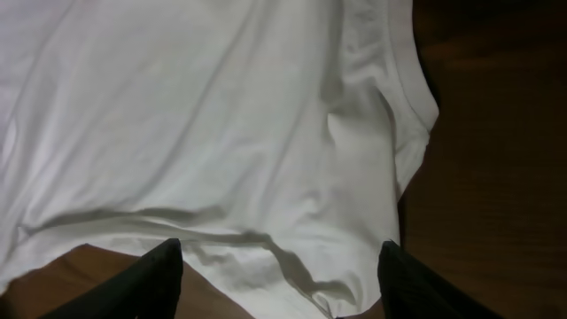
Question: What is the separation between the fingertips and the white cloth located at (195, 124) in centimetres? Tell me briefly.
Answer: Distance is 19.1 centimeters.

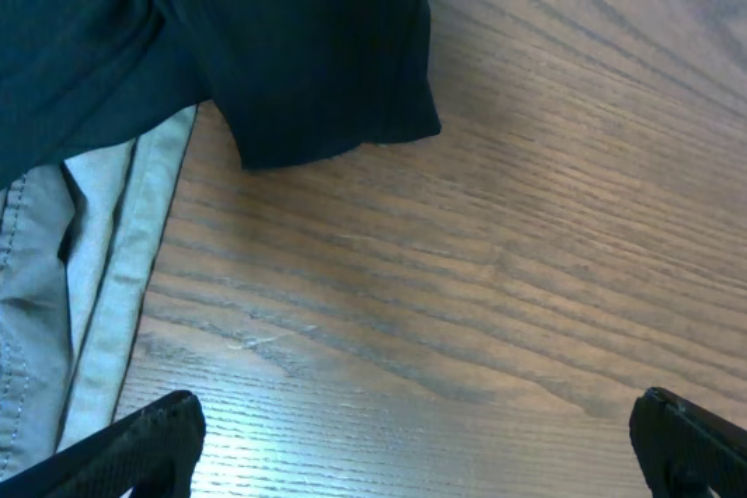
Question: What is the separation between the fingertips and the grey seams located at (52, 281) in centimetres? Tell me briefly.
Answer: Distance is 15.4 centimeters.

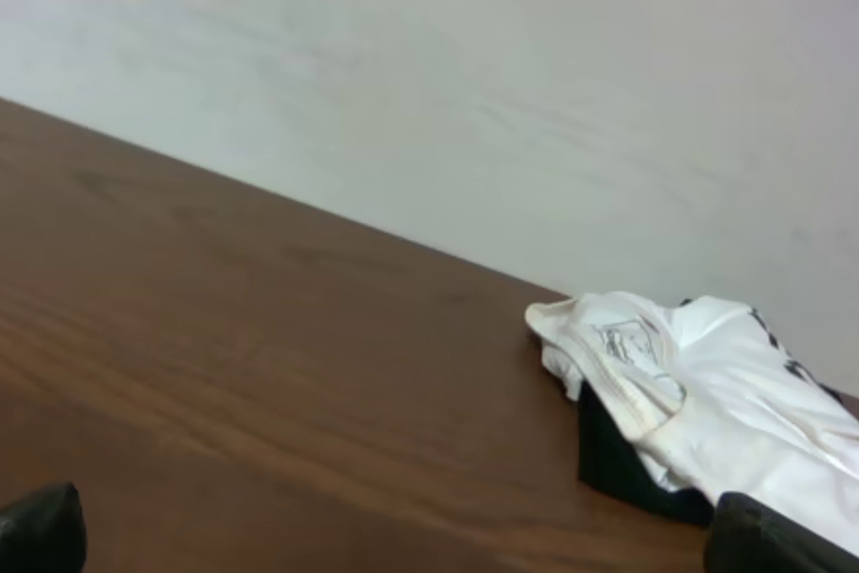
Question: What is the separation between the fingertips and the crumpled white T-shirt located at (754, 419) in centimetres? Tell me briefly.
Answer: Distance is 37.7 centimeters.

